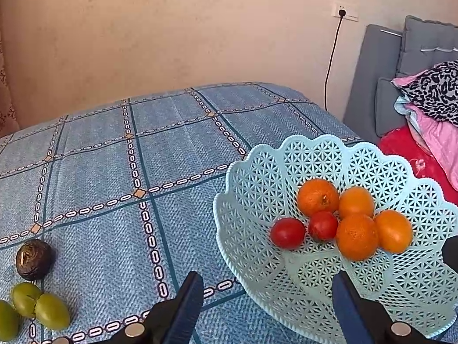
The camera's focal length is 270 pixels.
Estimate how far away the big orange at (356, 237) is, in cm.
21.7
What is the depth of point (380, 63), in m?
1.24
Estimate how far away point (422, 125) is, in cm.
113.4
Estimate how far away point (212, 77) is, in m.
1.06
